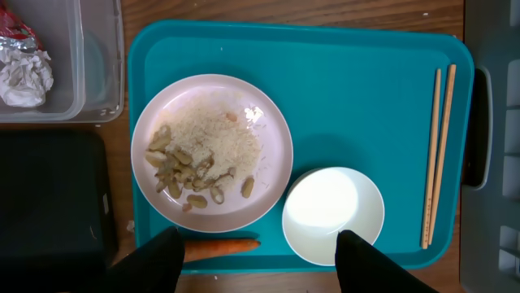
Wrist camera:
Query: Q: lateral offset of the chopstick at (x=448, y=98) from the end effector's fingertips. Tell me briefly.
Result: It's 23.9cm right.
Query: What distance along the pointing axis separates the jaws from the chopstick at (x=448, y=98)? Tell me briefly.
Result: 25.6cm along the approach axis.
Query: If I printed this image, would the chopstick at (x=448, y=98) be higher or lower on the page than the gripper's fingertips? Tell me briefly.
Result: In the image, the chopstick at (x=448, y=98) appears higher than the gripper's fingertips.
